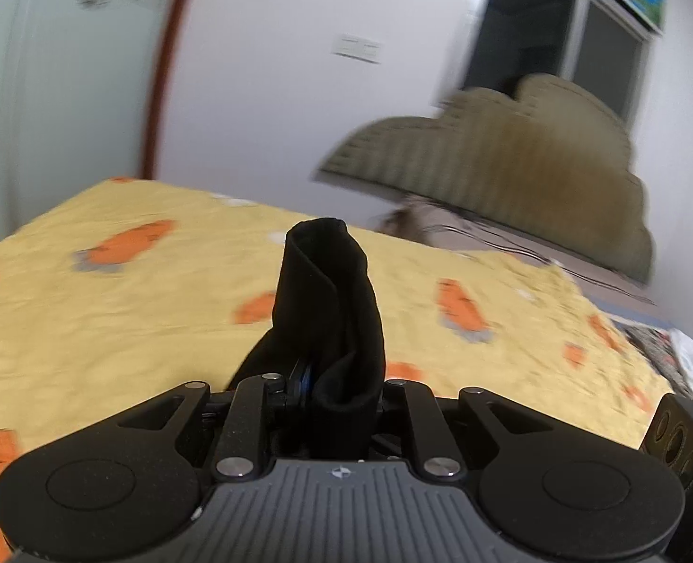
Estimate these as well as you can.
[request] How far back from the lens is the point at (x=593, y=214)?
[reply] 141.4 cm
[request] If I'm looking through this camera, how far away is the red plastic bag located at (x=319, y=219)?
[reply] Not found
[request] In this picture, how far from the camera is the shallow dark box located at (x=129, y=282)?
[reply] Shallow dark box not found
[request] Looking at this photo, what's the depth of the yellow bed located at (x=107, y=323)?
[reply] 32.6 cm
